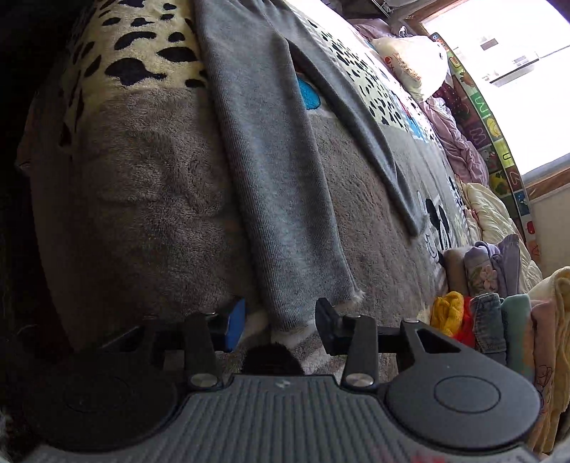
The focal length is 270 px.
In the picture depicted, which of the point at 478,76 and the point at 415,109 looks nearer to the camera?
the point at 415,109

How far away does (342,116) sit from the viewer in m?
0.314

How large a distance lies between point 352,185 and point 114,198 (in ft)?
0.753

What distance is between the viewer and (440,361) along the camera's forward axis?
0.186 ft

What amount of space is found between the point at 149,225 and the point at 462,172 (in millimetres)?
1398

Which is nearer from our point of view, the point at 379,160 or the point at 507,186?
the point at 379,160

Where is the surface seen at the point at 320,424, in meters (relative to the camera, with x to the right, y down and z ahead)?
(0.008, 0.036, 0.043)

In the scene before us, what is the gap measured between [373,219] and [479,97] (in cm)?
166.7

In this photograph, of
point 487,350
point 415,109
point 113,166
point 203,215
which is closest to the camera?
point 113,166

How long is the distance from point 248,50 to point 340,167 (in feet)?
0.518

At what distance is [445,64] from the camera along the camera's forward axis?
3.007 feet

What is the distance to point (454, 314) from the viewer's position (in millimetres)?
295

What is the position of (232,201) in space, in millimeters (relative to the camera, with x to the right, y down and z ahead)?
(-30, -24, 161)

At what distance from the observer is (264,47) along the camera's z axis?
0.233m

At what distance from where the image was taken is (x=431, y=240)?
424mm

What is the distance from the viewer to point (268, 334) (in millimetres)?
146

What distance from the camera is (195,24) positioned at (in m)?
0.177

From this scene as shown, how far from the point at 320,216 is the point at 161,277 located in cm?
12.2

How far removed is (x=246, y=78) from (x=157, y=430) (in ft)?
0.772

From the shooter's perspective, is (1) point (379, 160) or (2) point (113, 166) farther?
(1) point (379, 160)

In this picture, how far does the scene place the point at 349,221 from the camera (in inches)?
9.73

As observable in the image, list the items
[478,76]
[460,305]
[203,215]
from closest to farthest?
[203,215] → [460,305] → [478,76]

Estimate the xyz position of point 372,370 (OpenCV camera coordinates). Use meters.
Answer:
(0.023, 0.033, 0.060)
